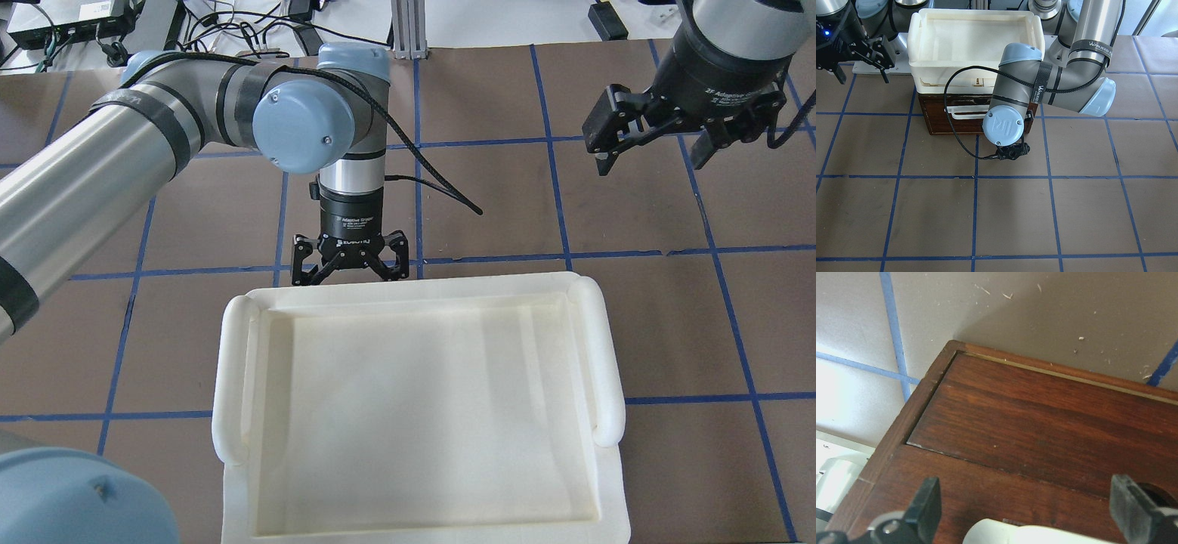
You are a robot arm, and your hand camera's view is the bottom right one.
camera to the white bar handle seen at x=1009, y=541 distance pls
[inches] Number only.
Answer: 6.0
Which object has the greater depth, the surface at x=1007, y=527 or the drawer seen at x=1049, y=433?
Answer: drawer seen at x=1049, y=433
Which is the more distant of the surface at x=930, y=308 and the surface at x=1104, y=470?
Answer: surface at x=930, y=308
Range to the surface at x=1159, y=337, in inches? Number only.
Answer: 8.2
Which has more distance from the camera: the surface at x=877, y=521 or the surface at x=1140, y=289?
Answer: surface at x=1140, y=289
